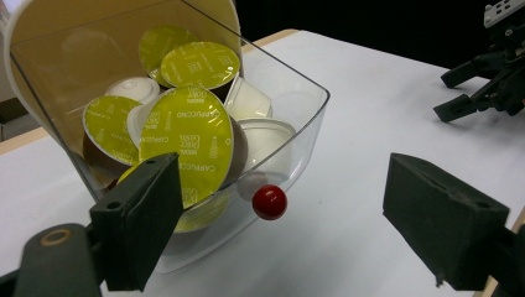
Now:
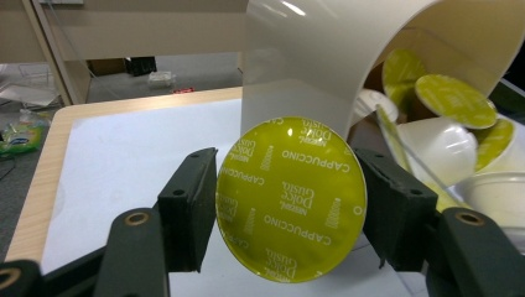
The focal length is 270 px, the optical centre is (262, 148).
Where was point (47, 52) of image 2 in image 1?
out of view
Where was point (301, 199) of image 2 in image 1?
moved
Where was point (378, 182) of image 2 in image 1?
on the gripper
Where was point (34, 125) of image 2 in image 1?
out of view
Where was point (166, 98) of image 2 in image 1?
[33, 132]
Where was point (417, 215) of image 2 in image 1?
on the gripper
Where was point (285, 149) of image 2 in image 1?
moved
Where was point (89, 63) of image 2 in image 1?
out of view
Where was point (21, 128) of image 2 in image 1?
out of view
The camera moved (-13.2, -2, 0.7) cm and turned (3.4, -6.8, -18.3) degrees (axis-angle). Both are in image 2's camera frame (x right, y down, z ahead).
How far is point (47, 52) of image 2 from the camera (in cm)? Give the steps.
In image 1: out of view, so can't triangulate
Depth by eye: about 132.1 cm
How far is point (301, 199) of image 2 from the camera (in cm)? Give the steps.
In image 1: it moved, so can't triangulate
Depth by eye: about 7.3 cm
